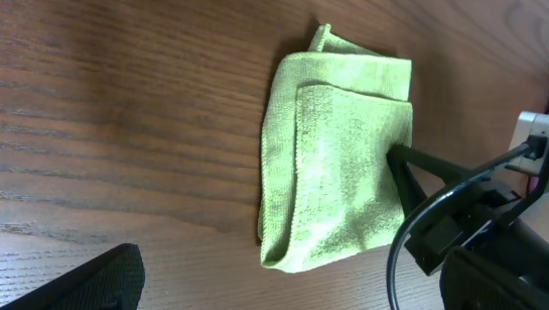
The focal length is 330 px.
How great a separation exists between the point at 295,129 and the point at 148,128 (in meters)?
0.10

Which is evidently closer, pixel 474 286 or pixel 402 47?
pixel 474 286

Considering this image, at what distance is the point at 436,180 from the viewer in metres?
0.36

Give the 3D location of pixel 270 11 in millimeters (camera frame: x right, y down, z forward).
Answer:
(-3, -104, 236)

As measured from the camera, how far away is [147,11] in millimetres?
195

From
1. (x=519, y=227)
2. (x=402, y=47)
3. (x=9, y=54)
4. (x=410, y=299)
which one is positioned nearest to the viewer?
(x=9, y=54)

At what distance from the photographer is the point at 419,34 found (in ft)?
1.06

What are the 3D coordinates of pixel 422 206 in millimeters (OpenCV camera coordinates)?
(107, 37, 232)

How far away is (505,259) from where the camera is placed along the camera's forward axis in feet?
0.68

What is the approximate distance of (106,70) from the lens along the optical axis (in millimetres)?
188

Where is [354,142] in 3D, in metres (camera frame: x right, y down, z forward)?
(0.067, -0.010, 0.271)

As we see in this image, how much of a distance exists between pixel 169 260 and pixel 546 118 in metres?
0.26

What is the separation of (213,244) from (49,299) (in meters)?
0.17

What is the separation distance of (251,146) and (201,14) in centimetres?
9.5

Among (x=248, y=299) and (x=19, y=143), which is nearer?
(x=19, y=143)

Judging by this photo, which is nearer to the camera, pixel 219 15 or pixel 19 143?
pixel 19 143

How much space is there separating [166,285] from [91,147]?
0.328 ft

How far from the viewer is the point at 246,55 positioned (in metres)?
0.23

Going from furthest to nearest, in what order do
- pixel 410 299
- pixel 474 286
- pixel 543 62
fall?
1. pixel 543 62
2. pixel 410 299
3. pixel 474 286

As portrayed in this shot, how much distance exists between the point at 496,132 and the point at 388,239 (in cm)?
25.3

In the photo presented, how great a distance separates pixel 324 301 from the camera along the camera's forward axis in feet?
0.96

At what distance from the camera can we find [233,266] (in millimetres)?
243

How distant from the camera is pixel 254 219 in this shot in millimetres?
248
